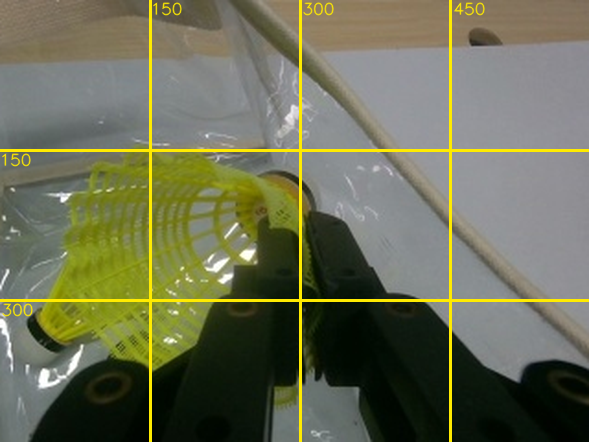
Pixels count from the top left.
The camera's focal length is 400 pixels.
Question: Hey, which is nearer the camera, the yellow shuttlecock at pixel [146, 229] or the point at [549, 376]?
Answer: The point at [549, 376].

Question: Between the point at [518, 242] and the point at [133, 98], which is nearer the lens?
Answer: The point at [133, 98].

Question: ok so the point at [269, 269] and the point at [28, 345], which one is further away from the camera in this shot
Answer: The point at [28, 345].

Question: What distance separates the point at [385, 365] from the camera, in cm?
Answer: 6.7 centimetres.

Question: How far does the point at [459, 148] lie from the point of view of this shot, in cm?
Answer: 38.4 centimetres.

